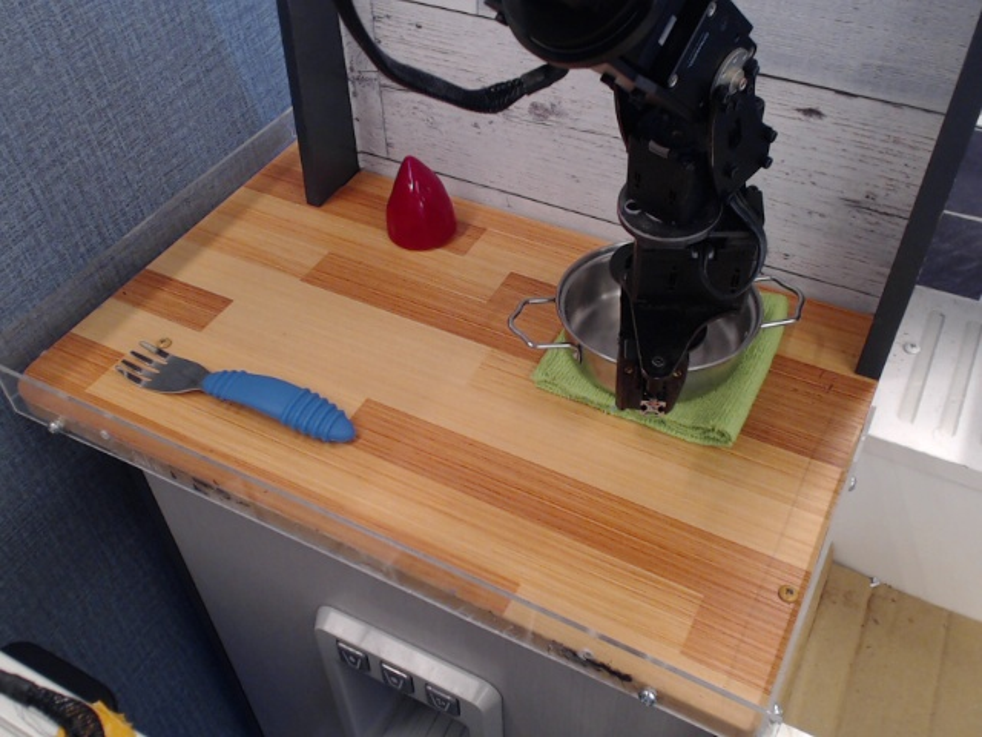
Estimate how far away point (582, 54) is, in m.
0.25
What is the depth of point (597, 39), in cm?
24.2
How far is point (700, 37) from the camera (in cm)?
27.9
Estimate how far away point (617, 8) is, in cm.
23.6
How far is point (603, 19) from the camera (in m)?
0.24
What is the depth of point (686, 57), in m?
0.28
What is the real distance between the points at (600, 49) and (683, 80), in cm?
5.0
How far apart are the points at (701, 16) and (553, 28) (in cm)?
5.7
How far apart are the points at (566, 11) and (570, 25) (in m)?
0.01
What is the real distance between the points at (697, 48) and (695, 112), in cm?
2.7
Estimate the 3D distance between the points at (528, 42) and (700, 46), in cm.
5.9
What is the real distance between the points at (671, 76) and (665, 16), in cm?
1.8
